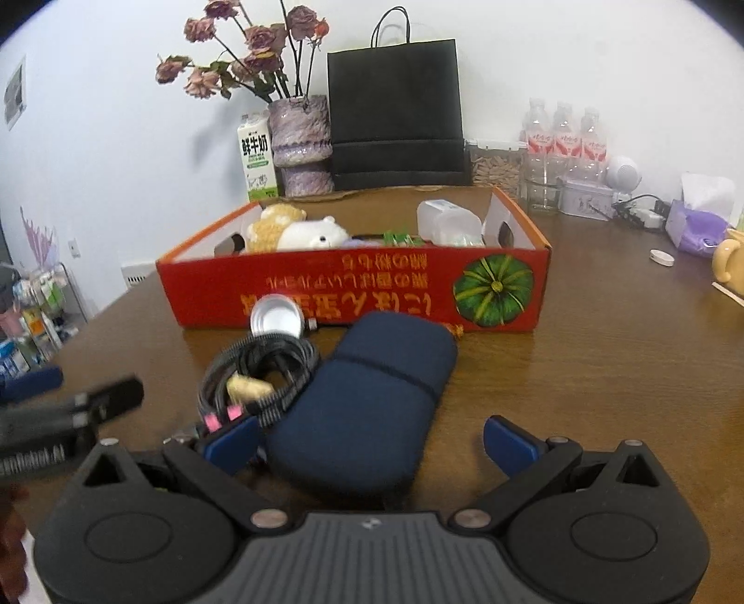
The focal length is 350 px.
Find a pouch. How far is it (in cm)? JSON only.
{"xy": [368, 400], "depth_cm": 16.9}
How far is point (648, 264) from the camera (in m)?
0.36
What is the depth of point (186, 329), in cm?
31.2
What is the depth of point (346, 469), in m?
0.14
